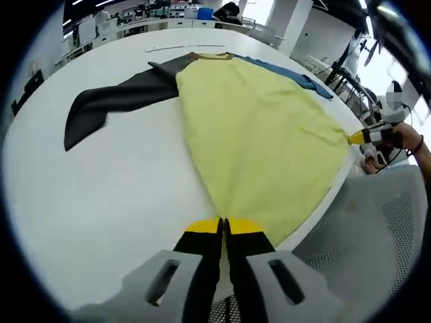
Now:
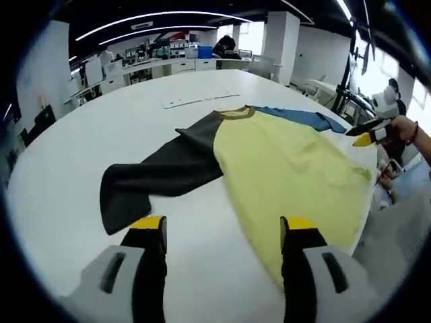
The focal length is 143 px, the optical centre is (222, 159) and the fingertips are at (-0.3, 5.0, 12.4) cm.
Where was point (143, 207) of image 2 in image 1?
[100, 121]
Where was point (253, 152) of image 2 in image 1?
[218, 82]
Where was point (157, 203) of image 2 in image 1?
[111, 117]
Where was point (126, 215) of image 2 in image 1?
[83, 130]
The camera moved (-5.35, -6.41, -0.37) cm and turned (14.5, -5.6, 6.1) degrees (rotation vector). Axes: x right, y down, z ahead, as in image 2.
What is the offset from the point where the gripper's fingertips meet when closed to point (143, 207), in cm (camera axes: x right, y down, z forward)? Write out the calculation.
Same point in image 1: (100, 121)
Lens distortion: too large to triangulate
Depth ≈ 17.1 cm
Right of the camera ≈ -11.1 cm
Down from the camera ≈ 6.8 cm
Offset = (right, down, depth) - fingertips = (-11.1, 6.8, 17.1) - (-0.3, 5.0, 12.4) = (-10.8, 1.8, 4.7) cm
Between the fingers? no
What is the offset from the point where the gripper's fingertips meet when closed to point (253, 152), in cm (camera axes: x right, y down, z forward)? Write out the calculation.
Same point in image 1: (218, 82)
Lens distortion: too large to triangulate
Depth ≈ 26.4 cm
Right of the camera ≈ 5.9 cm
Down from the camera ≈ -1.3 cm
Offset = (right, down, depth) - fingertips = (5.9, -1.3, 26.4) - (-0.3, 5.0, 12.4) = (6.2, -6.3, 14.0) cm
Between the fingers? no
